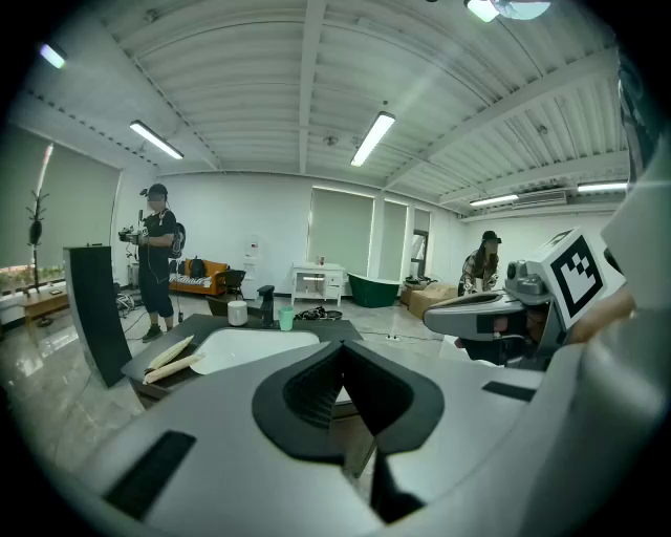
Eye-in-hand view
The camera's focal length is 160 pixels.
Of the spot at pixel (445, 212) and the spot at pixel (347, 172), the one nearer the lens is the spot at pixel (347, 172).
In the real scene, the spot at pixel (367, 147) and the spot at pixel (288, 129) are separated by four feet, point to point.
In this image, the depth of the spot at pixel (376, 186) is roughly eleven feet.
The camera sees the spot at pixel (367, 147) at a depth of six feet.
